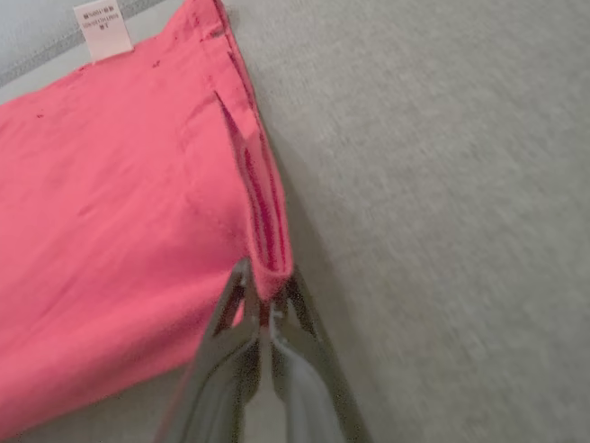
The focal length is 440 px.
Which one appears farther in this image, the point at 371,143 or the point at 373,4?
the point at 373,4

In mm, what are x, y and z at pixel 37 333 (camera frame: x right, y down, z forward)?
(-90, 39, 146)

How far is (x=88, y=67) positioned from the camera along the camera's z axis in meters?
0.285

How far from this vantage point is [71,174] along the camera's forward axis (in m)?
0.205

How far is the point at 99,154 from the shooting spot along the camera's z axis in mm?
209

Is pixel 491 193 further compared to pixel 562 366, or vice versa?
pixel 491 193

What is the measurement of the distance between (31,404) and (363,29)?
200 mm

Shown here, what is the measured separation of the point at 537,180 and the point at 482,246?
0.091ft

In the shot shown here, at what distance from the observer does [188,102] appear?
207 millimetres

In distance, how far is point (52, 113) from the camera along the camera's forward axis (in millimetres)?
254

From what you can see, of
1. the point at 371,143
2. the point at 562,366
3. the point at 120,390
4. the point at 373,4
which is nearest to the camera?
the point at 562,366

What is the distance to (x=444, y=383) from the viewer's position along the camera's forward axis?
0.378 feet

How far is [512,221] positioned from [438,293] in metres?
0.031

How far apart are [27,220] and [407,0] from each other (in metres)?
0.203

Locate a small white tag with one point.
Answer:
(102, 29)

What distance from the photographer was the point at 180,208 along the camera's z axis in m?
0.159

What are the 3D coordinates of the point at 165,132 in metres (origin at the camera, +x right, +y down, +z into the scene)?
(-0.059, -0.041, 0.200)

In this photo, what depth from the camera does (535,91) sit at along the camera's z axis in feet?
0.520
